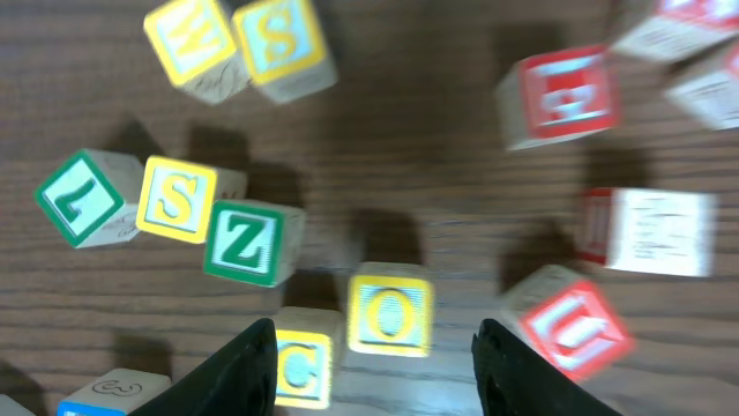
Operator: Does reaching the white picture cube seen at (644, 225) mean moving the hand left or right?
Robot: right
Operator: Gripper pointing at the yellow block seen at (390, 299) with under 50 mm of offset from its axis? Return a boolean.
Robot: True
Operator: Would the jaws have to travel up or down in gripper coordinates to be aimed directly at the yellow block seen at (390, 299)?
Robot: Down
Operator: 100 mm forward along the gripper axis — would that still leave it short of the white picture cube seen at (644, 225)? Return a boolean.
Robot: False
